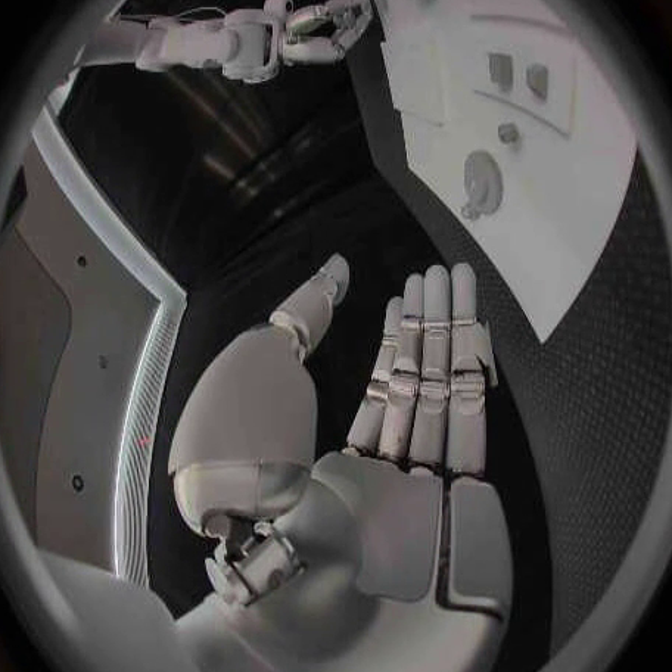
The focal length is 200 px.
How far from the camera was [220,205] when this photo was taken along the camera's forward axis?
1103 mm

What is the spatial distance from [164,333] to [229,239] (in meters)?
0.83

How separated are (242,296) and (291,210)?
1.890 feet

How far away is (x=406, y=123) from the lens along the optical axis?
288 mm

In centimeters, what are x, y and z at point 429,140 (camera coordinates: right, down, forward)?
(15.2, -25.4, 24.4)

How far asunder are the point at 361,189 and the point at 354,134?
0.28m

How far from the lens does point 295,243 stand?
115.5 centimetres

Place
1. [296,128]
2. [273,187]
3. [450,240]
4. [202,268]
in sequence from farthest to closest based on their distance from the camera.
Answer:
[202,268] → [273,187] → [296,128] → [450,240]

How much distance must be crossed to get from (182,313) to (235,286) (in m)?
0.70

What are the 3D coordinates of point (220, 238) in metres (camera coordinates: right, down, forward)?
(-0.860, -0.588, 1.278)

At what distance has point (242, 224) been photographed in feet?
4.10

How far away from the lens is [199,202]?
104.3cm

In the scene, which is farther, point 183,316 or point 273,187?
point 183,316

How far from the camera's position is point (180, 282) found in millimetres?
1456

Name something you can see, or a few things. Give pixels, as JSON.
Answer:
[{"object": "board", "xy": [569, 236]}]

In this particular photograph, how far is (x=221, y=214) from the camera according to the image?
115.2 cm

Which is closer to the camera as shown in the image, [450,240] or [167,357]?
[450,240]

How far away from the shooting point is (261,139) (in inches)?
34.59
